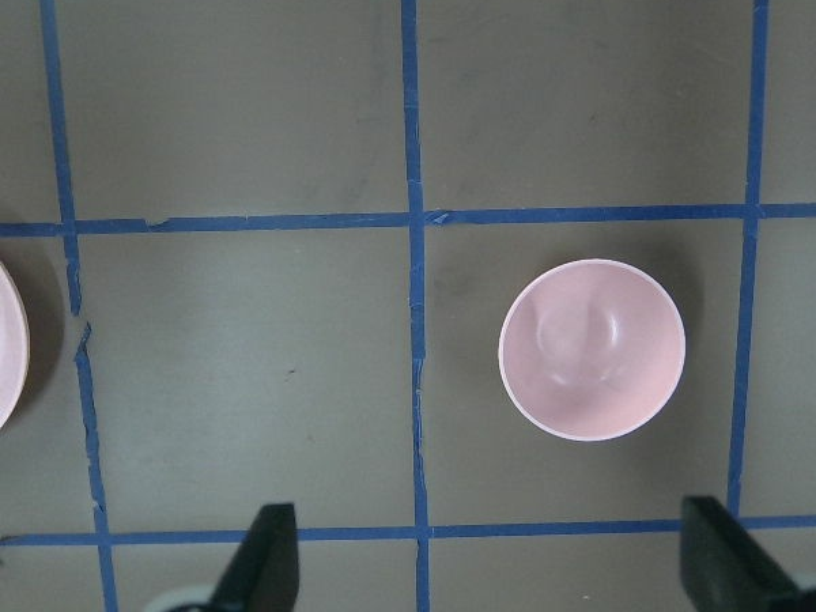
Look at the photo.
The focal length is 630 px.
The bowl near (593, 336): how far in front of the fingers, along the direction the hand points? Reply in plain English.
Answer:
Looks like 28.9 cm.
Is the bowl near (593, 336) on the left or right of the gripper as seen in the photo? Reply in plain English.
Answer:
For the bowl near (593, 336), it's right.
